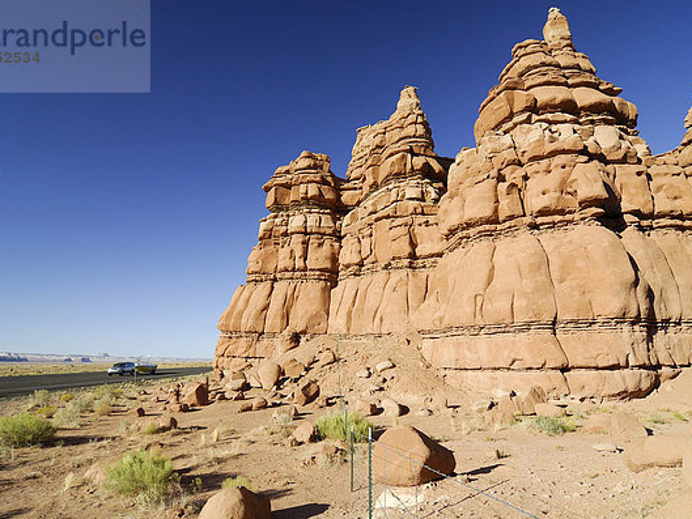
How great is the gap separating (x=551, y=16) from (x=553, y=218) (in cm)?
1971

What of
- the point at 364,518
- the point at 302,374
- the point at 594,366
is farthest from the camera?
the point at 302,374

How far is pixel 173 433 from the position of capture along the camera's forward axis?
16.1 metres

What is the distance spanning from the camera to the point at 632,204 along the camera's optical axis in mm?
20518

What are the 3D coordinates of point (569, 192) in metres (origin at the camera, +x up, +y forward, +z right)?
(3.72, 20.10, 12.48)

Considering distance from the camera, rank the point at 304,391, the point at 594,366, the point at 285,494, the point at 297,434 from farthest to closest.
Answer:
the point at 304,391 → the point at 594,366 → the point at 297,434 → the point at 285,494

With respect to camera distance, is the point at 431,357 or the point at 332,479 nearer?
the point at 332,479

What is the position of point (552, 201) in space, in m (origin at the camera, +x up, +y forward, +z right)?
(3.23, 20.20, 11.59)

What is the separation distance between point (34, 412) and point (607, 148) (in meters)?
38.6

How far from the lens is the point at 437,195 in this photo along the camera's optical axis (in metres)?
32.2

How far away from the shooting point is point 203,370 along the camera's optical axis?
6797 centimetres

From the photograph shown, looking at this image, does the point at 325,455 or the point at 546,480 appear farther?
the point at 325,455

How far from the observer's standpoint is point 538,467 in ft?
31.1

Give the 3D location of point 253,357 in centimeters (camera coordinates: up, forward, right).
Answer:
(-998, 3665, -945)

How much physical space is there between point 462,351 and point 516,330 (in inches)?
131

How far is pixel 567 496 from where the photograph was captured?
761 cm

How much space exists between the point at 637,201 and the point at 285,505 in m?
23.5

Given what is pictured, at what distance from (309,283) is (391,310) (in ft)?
38.6

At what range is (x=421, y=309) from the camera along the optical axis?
1026 inches

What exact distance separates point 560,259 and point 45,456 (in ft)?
79.4

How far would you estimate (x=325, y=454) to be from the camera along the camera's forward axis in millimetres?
11201

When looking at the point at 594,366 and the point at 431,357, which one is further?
the point at 431,357

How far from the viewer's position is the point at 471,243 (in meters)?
23.3
